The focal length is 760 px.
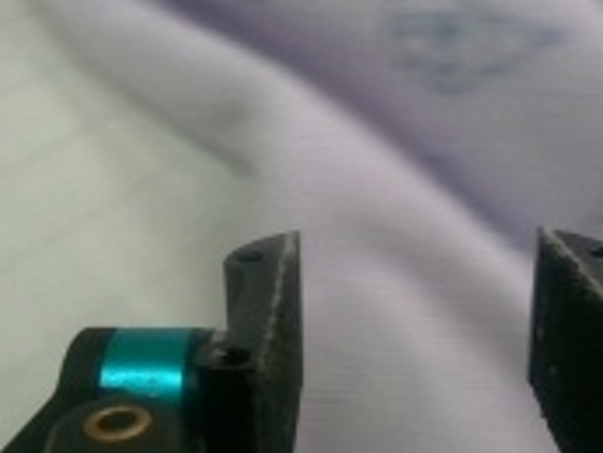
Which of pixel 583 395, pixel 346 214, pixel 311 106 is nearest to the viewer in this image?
pixel 583 395

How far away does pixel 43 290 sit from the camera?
0.450 feet

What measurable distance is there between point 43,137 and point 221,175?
38 mm

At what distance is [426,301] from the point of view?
0.439ft

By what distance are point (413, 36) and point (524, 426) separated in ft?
0.298

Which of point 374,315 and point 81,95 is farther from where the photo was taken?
point 81,95

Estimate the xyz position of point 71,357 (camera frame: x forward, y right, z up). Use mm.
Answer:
(80, -24, -14)

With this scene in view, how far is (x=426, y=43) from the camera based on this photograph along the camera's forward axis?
0.553 ft

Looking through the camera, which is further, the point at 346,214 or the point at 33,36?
the point at 33,36

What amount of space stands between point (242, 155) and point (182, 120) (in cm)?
1.7

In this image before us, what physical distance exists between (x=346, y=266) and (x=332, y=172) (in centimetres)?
2.2

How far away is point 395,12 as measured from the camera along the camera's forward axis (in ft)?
0.557

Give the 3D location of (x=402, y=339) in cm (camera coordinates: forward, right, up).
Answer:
(12.5, 1.7, -1.9)

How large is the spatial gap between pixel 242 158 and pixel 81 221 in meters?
0.034

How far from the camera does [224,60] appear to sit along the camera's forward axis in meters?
0.168

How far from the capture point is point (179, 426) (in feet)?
0.224

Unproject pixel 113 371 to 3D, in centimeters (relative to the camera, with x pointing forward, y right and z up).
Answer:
(7.8, -1.9, -1.5)

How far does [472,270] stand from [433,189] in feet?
0.093

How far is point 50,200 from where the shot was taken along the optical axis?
0.493ft

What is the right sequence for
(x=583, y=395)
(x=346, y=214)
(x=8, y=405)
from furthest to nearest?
1. (x=346, y=214)
2. (x=8, y=405)
3. (x=583, y=395)

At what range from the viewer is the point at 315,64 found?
0.574ft

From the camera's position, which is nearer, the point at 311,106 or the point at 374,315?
the point at 374,315

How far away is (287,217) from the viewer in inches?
5.60
